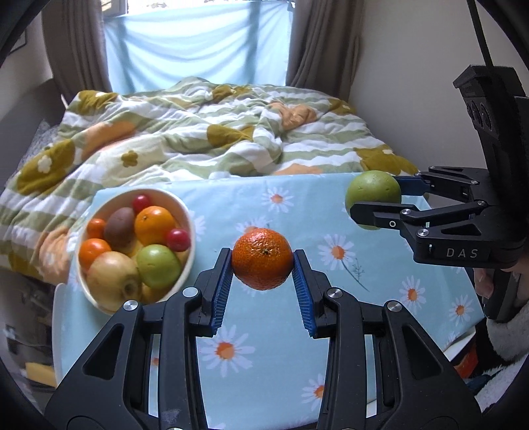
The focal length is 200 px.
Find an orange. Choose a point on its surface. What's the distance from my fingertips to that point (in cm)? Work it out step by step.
Where the fingertips would meet: pixel (262, 255), depth ≈ 13.1 cm
Orange: pixel (262, 259), depth ≈ 10.1 cm
Forward = object depth − fingertip depth = 10.1 − 13.1 = -3.0 cm
Right of the fingertips ≈ 0.0 cm
Down from the fingertips ≈ -0.6 cm
Total distance = √(forward² + right² + down²) = √((-3.0)² + 0.0² + (-0.6)²) = 3.1 cm
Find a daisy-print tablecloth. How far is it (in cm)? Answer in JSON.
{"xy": [380, 298], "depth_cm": 23.7}
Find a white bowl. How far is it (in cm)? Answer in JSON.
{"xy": [190, 228], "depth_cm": 25.0}
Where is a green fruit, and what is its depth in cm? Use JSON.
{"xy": [372, 195], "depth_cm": 14.8}
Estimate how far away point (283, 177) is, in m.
0.374
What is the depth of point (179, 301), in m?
0.069
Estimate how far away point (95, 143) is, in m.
0.584
